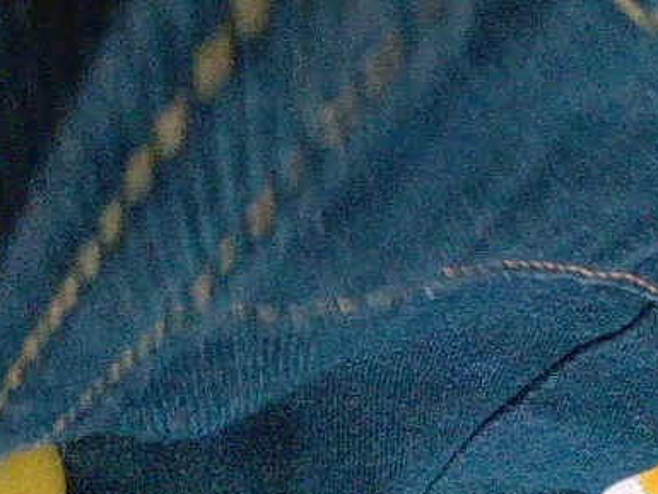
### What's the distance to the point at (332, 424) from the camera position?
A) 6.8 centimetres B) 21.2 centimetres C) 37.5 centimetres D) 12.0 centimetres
D)

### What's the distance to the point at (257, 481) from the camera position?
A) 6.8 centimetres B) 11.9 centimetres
B)

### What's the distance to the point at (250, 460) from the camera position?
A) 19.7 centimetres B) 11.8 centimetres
B)

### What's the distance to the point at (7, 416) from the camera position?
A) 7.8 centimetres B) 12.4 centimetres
A)

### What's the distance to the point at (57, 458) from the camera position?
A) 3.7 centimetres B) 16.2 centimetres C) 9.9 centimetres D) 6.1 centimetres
C)

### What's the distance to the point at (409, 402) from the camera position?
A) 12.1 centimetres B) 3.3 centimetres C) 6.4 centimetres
A)

